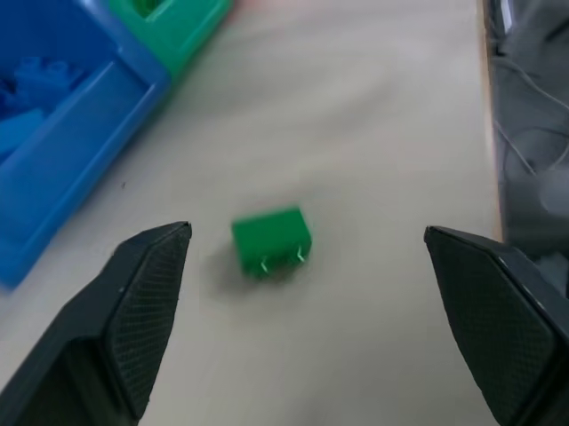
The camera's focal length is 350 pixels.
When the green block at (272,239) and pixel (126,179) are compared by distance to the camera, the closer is the green block at (272,239).
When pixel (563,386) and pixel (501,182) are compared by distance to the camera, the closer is pixel (563,386).
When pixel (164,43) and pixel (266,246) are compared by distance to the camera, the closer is pixel (266,246).
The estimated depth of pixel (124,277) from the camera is 2.6 inches.
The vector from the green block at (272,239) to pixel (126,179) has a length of 3.5 inches.
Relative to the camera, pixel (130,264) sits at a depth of 2.7 inches.
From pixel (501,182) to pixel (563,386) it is 5.9 inches.
